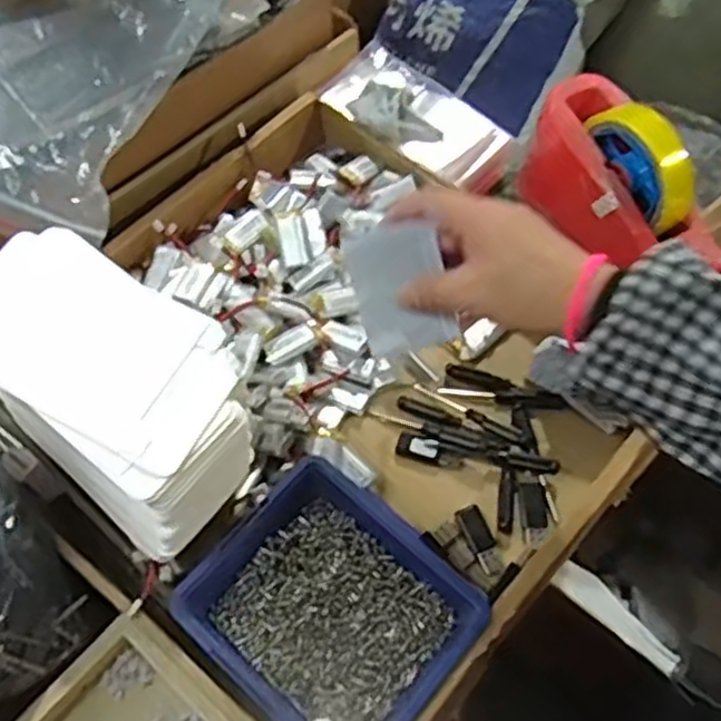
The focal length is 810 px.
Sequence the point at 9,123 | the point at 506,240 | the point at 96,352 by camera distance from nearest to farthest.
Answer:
the point at 506,240, the point at 96,352, the point at 9,123

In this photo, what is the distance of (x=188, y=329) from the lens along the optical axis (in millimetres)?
453

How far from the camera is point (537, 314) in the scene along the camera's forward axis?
15.74 inches

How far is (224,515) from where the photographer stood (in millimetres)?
513

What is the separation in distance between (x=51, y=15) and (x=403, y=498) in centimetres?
39.2

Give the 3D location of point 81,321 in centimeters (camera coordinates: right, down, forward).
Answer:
(-16.0, -2.3, 46.4)

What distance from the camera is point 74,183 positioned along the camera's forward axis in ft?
1.622

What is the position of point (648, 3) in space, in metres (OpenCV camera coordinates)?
(0.458, -0.568, 1.261)

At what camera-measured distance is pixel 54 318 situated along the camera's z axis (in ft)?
1.527

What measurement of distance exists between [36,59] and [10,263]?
139mm

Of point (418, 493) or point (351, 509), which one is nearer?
point (351, 509)

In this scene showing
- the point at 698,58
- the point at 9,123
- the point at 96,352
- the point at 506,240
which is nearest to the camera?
the point at 506,240

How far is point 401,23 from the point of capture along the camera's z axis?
1.258 metres

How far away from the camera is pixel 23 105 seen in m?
0.507

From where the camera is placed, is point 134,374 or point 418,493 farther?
point 418,493

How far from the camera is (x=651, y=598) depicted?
1.122 meters

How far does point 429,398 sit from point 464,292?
0.168 meters

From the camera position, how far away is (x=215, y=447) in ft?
1.418

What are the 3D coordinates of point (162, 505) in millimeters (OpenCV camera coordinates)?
(-103, 75, 424)

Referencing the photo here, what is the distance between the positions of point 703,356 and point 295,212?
335mm

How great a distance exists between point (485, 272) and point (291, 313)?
19.6cm

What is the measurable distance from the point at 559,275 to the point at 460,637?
208mm
